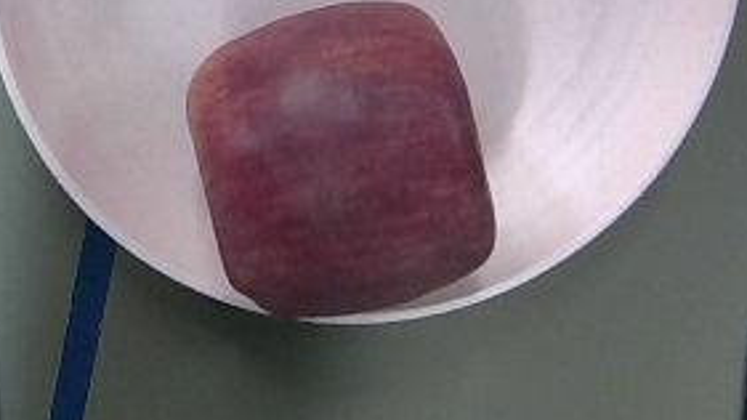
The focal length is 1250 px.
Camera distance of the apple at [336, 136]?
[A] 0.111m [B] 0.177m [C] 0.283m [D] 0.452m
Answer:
[C] 0.283m
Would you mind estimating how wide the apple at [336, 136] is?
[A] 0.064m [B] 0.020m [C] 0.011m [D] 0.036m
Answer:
[A] 0.064m
